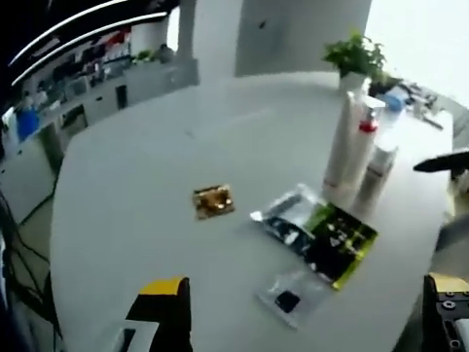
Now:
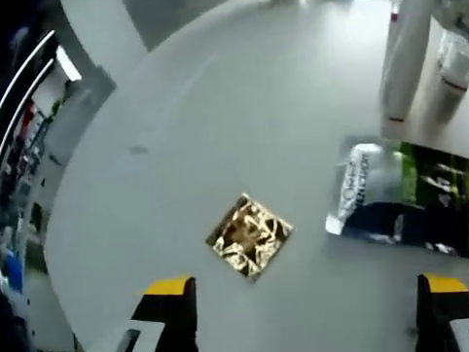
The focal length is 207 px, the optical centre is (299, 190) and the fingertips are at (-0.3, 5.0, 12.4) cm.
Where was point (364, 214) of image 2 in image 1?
[275, 221]
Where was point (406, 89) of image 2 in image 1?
[338, 167]
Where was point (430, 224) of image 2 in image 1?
[313, 249]
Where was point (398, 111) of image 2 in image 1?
[331, 179]
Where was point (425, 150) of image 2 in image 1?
[340, 211]
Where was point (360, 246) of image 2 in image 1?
[263, 234]
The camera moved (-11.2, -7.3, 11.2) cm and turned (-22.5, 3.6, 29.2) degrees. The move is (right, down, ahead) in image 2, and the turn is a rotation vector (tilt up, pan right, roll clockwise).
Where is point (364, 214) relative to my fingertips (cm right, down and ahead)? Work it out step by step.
In image 1: (275, 221)
Lens distortion: small
Corrected for the turn = (275, 221) rotated by (22.5, -3.6, -29.2) degrees = (260, 153)
Disparity in x = 260 - 364 = -104 px
Pixels from centre = 260 - 299 = -39 px
Depth = (focal length * move right - pixels from centre * move ahead) / disparity = (207 * (-11.2) - (-39) * 11.2) / (-104) = (-2318.4 - (-436.8)) / (-104) = -1881.6 / (-104) = 18.1 cm
Right of the camera: about 5.9 cm
Down from the camera: about 2.2 cm
From the fingertips = (right, down, depth) - fingertips = (5.9, 2.2, 18.1) - (-0.3, 5.0, 12.4) = (6.2, -2.8, 5.7) cm
Would the fingertips close on that exact spot? no
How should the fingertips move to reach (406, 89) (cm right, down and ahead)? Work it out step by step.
In image 1: (338, 167)
Lens distortion: too large to triangulate
Estimated depth: about 14.8 cm
Right of the camera: about 9.3 cm
Down from the camera: about -8.8 cm
From the fingertips = (right, down, depth) - fingertips = (9.3, -8.8, 14.8) - (-0.3, 5.0, 12.4) = (9.6, -13.8, 2.4) cm
Would the fingertips close on that exact spot? no
